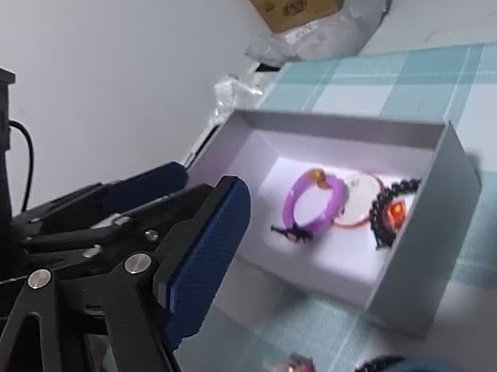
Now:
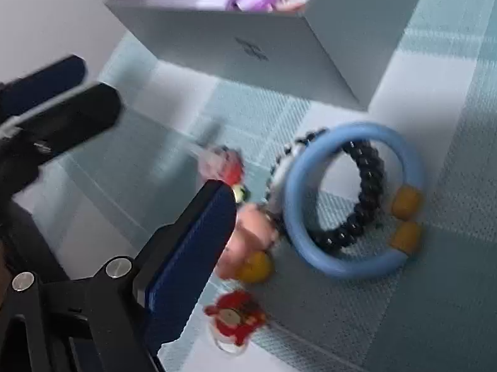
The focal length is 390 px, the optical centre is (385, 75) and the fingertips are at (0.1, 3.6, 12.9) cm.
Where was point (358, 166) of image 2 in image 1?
out of view
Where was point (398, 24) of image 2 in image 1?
[450, 256]
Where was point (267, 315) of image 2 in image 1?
out of view
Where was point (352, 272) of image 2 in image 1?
out of view
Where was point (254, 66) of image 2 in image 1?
[323, 300]
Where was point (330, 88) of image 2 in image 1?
[392, 327]
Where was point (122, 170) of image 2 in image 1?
[203, 358]
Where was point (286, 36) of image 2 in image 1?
[356, 300]
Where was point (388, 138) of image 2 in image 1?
[442, 371]
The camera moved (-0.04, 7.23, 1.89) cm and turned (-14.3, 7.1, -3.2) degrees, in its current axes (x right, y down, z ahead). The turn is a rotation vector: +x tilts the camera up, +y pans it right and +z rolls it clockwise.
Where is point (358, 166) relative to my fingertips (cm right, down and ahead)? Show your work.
Match in image 1: out of view, so can't triangulate
Depth by eye ≈ 14.9 cm
Right of the camera = (x − centre x) × depth ÷ focal length = (358 − 385) × 14.9 ÷ 390 = -1.0 cm
Down from the camera = (y − centre y) × depth ÷ focal length = (166 − 75) × 14.9 ÷ 390 = 3.5 cm
From the fingertips = (right, down, depth) − fingertips = (-1.0, 3.5, 14.9) − (0.1, 3.6, 12.9) = (-1.1, -0.1, 2.0) cm
Between the fingers? no
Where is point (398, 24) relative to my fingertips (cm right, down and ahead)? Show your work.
Match in image 1: (450, 256)
Lens distortion: too large to triangulate
Depth by eye ≈ 18.4 cm
Right of the camera = (x − centre x) × depth ÷ focal length = (398 − 385) × 18.4 ÷ 390 = 0.6 cm
Down from the camera = (y − centre y) × depth ÷ focal length = (24 − 75) × 18.4 ÷ 390 = -2.4 cm
From the fingertips = (right, down, depth) − fingertips = (0.6, -2.4, 18.4) − (0.1, 3.6, 12.9) = (0.5, -6.0, 5.5) cm
Between the fingers? no
